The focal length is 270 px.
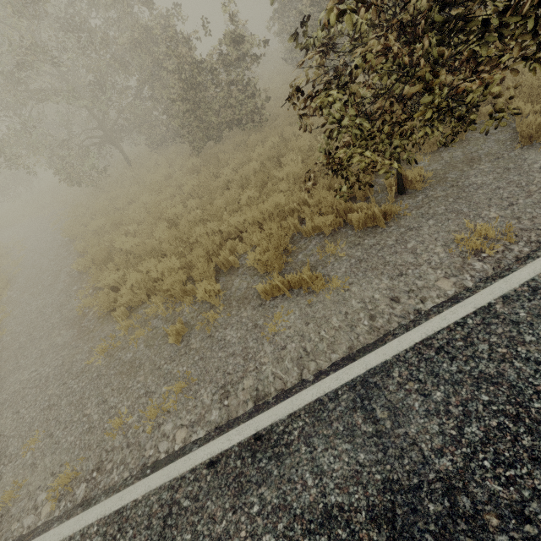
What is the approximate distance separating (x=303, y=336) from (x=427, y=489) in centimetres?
205

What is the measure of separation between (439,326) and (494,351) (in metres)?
0.52

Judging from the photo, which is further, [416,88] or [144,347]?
[144,347]

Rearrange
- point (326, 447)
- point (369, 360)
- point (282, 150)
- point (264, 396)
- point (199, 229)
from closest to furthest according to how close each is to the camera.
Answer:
point (326, 447), point (369, 360), point (264, 396), point (199, 229), point (282, 150)

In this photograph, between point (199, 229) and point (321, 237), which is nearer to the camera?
point (321, 237)

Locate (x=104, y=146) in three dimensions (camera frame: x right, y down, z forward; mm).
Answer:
(-10372, -7733, 16891)

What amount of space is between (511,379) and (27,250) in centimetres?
1906

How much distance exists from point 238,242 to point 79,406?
4281 mm

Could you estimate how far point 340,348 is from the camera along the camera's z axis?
348 cm

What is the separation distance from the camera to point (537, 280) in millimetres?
3000

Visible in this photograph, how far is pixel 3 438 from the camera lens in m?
4.77

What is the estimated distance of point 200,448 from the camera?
3.16 meters

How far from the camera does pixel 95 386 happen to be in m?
4.78

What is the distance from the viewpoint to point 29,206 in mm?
21250

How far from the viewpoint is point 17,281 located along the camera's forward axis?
11203mm

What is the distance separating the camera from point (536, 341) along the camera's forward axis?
259 cm

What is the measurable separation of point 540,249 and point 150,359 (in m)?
5.86

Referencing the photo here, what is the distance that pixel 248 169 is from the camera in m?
8.30

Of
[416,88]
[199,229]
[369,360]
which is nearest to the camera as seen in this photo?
[416,88]

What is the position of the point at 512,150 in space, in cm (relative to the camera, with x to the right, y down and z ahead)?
(435, -215, 486)

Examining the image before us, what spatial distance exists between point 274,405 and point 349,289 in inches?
77.7

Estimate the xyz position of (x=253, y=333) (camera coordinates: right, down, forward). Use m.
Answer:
(-0.27, 0.99, 4.25)
